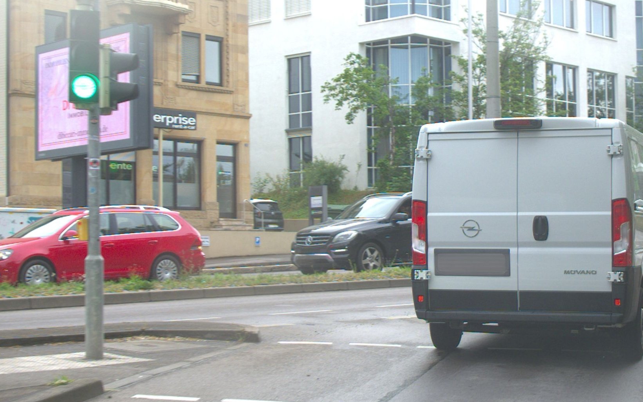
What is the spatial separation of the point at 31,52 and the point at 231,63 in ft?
30.7

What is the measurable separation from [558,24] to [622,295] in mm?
51592

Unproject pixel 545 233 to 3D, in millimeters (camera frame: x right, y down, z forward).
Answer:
(1937, 278, 11664)

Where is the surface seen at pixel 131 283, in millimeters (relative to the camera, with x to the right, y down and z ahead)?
(-2881, 1241, 20358)

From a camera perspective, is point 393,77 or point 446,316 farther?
point 393,77

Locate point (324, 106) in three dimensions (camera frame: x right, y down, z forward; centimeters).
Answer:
(13, -406, 5800)

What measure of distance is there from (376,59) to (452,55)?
5116 mm

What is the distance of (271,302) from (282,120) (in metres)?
41.0

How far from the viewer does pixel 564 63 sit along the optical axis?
62.0 metres

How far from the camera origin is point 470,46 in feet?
186

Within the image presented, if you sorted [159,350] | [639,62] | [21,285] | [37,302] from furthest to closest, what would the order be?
1. [639,62]
2. [21,285]
3. [37,302]
4. [159,350]

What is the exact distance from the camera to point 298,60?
59326mm

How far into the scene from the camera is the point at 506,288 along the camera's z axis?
11777mm

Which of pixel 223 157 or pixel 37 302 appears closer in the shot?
pixel 37 302

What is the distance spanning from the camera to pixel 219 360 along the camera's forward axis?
11747mm

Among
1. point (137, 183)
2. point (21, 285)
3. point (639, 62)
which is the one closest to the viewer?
point (21, 285)

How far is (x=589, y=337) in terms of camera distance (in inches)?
485

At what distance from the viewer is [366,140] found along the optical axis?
185 ft

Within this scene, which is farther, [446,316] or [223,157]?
[223,157]

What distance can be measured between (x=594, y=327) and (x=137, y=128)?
21.7 metres

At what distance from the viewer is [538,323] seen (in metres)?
11.7

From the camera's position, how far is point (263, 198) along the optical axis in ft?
163

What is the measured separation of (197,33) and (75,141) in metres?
13.4
